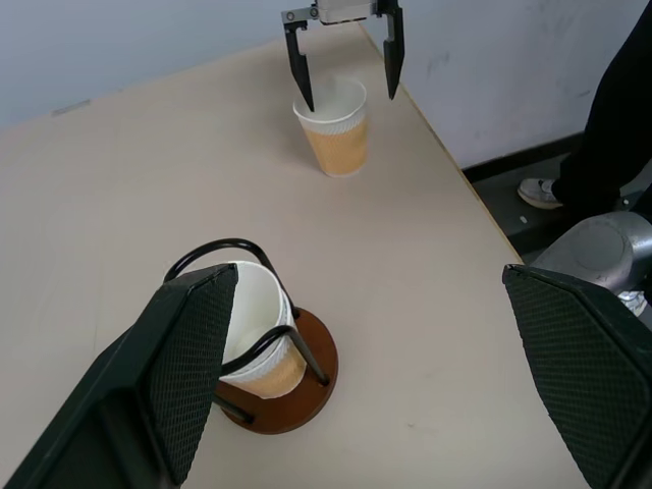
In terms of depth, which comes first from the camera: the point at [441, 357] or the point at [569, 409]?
the point at [569, 409]
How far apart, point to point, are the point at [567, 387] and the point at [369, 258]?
293 millimeters
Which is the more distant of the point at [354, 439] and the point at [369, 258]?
the point at [369, 258]
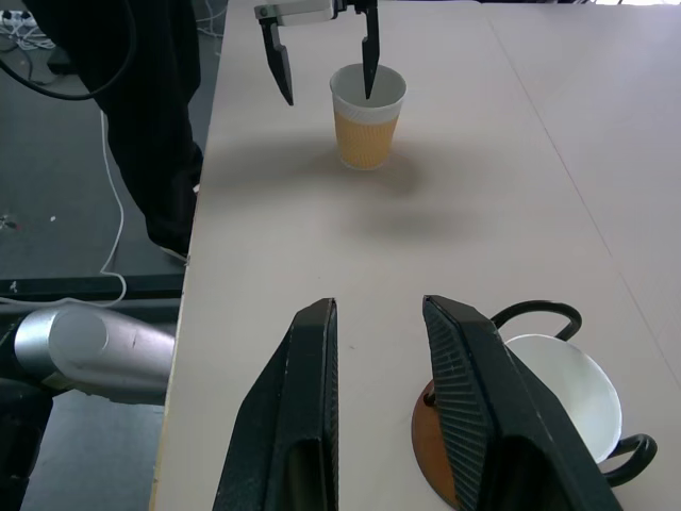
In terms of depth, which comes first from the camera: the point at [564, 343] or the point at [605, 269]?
the point at [564, 343]
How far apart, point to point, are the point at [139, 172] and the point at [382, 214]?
818 millimeters
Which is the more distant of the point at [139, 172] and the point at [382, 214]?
the point at [139, 172]
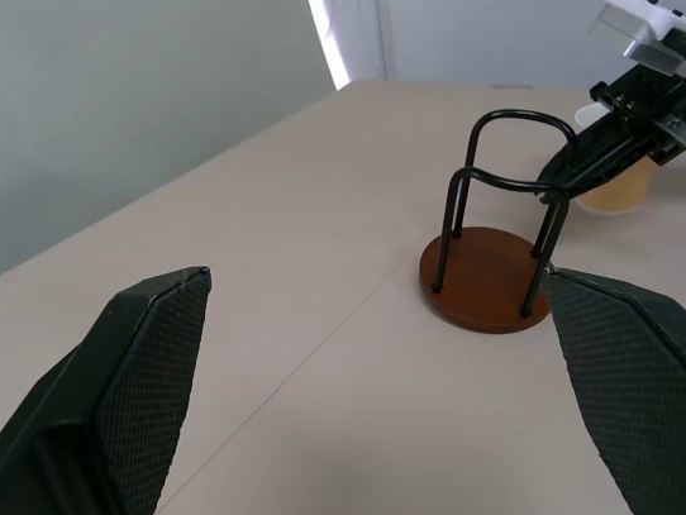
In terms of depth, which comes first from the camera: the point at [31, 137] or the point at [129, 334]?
the point at [129, 334]
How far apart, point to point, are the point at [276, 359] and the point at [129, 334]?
295 millimeters
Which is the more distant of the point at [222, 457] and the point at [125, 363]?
the point at [222, 457]
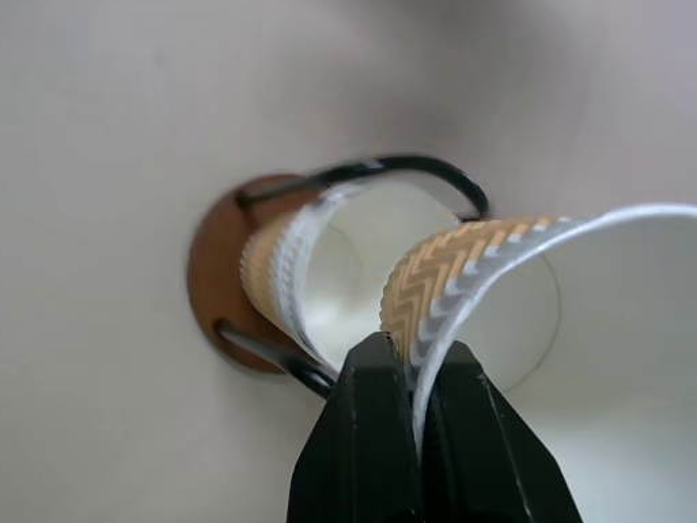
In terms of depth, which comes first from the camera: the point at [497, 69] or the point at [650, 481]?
the point at [650, 481]
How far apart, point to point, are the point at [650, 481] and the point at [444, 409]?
66 millimeters
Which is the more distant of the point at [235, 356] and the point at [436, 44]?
the point at [436, 44]
